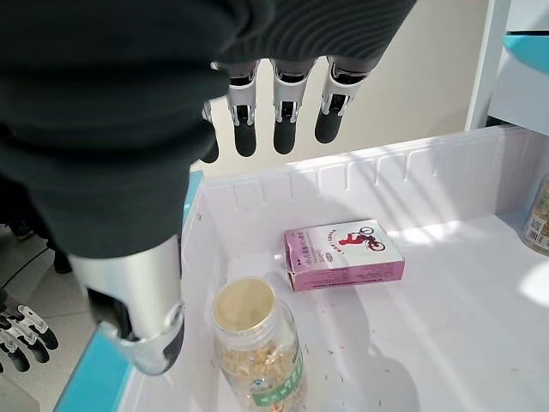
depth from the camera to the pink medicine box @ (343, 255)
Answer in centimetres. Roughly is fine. Depth: 27 cm.
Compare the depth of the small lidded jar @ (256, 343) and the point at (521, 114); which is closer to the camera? The closer one is the small lidded jar @ (256, 343).
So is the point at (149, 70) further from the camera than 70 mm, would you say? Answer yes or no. no
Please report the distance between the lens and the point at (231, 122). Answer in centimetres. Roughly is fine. Maybe 54 cm.
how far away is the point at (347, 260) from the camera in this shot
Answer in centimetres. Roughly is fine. That's 26 cm.
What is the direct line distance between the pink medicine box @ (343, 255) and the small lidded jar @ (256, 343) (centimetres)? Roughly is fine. Estimated: 15 cm.
